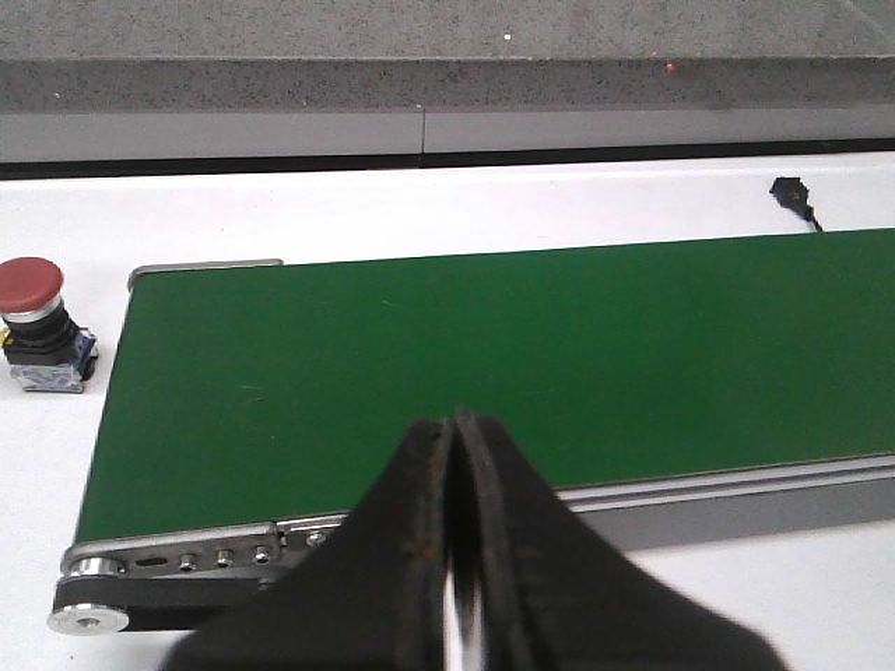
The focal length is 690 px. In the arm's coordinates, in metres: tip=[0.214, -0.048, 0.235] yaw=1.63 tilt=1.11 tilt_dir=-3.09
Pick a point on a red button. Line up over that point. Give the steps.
Red button: pixel (30, 278)
Spot straight below the gripper: below the image
Offset right in the image ~ -0.204 m
Offset up in the image ~ 0.196 m
Image right, in the arm's axes = (cos(yaw), sin(yaw)) = (cos(1.63), sin(1.63)) = (-0.059, 0.998)
Image up, in the arm's axes = (-sin(yaw), cos(yaw)) = (-0.998, -0.059)
Move = offset right * image right + offset up * image up = -0.204 * (-0.059, 0.998) + 0.196 * (-0.998, -0.059) = (-0.184, -0.215) m
New position = tip + move = (0.214, -0.048) + (-0.184, -0.215) = (0.030, -0.263) m
Length of the move = sqrt((-0.184)**2 + (-0.215)**2) = 0.283 m
Lined up before the move (within 0.02 m)? 0.283 >= 0.02, so no
